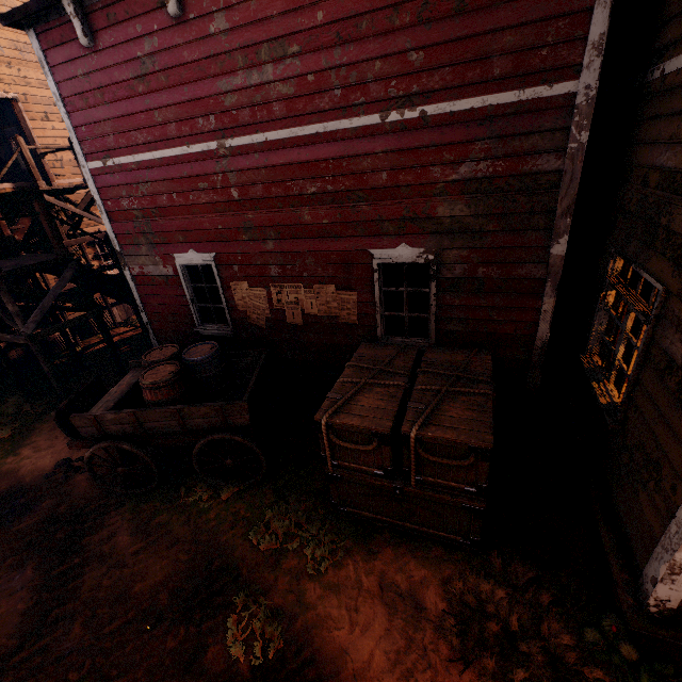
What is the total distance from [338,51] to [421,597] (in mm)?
6637

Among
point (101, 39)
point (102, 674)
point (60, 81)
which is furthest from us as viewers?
point (60, 81)

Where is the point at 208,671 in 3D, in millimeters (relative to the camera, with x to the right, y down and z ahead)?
(-1392, 3472, 3578)

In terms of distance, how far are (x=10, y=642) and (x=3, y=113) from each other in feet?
63.4

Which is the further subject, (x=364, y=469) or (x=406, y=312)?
(x=406, y=312)

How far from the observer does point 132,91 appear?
538 centimetres

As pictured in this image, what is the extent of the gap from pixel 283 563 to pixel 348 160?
5.50 meters

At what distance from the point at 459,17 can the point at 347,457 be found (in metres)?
5.22

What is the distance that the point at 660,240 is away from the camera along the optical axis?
3.03 meters

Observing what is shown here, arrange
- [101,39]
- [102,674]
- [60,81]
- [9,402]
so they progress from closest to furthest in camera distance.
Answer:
[102,674] < [101,39] < [60,81] < [9,402]

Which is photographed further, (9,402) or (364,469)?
(9,402)

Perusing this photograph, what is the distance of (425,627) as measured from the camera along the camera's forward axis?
3699mm

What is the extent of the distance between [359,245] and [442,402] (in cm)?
263

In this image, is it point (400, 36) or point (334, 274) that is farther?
point (334, 274)

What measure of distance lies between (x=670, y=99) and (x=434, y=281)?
2.85 meters

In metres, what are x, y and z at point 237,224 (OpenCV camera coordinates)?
(-1.77, -1.99, 5.82)

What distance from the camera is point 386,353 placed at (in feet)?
18.0

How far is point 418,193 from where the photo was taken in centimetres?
463

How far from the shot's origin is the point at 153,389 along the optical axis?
506cm

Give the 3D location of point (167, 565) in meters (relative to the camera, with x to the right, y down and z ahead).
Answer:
(-2.35, 3.05, 4.63)

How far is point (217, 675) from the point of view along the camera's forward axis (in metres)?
3.55

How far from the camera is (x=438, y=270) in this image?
5004 mm

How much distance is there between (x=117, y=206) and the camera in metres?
6.57
